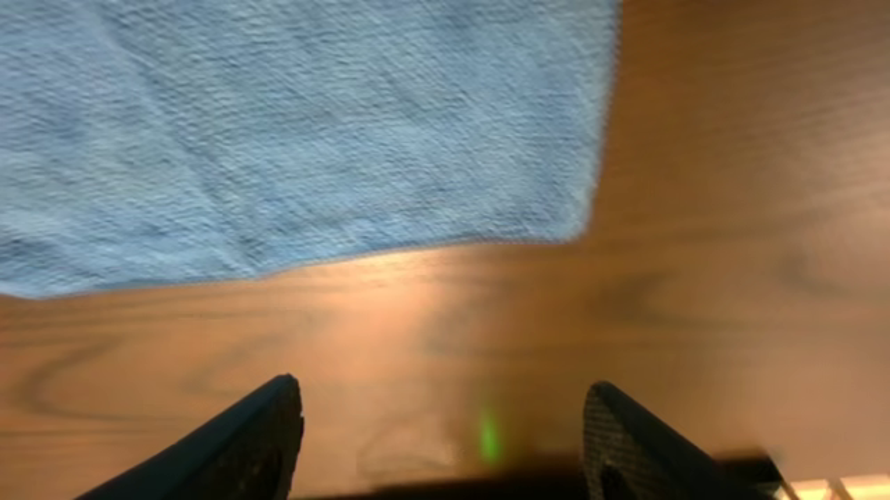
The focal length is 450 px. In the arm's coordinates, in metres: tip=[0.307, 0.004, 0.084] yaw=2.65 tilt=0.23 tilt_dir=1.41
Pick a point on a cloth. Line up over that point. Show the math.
Cloth: pixel (245, 138)
Going straight down, the gripper lands at: (423, 186)
Gap right in the picture: about -0.062 m
Gap up in the picture: about 0.021 m
Picture right, in the arm's axes = (cos(yaw), sin(yaw)) = (cos(2.65), sin(2.65)) = (-0.882, 0.472)
Picture up, in the arm's axes = (-sin(yaw), cos(yaw)) = (-0.472, -0.882)
Move = gap right * picture right + gap up * picture up = -0.062 * (-0.882, 0.472) + 0.021 * (-0.472, -0.882) = (0.045, -0.048) m
New position = tip + move = (0.307, 0.004) + (0.045, -0.048) = (0.352, -0.044) m
Distance to move = sqrt(0.045^2 + (-0.048)^2) = 0.066 m
Lined up to begin with (within 0.02 m)? 0.066 >= 0.02, so no
